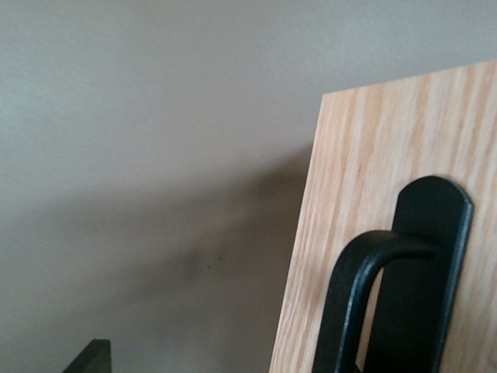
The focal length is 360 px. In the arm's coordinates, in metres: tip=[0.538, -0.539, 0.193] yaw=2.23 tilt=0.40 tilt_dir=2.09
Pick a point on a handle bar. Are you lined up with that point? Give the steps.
Handle bar: pixel (351, 320)
Spot straight below the gripper: (147, 230)
Offset right in the picture ≈ 0.027 m
Offset up in the picture ≈ 0.027 m, after correcting for the viewing angle (in raw pixels, the point is below the landing spot)
Picture right, in the arm's axes = (cos(yaw), sin(yaw)) = (cos(2.23), sin(2.23)) = (-0.612, 0.790)
Picture up, in the arm's axes = (-sin(yaw), cos(yaw)) = (-0.790, -0.612)
Move = offset right × picture right + offset up × picture up = 0.027 × (-0.612, 0.790) + 0.027 × (-0.790, -0.612) = (-0.038, 0.005) m
Goal = tip + move = (0.538, -0.539) + (-0.038, 0.005) = (0.500, -0.534) m
Length of the move = √((-0.038)² + 0.005²) = 0.038 m
Lined up (within 0.02 m)? 0.038 ≥ 0.02, so no
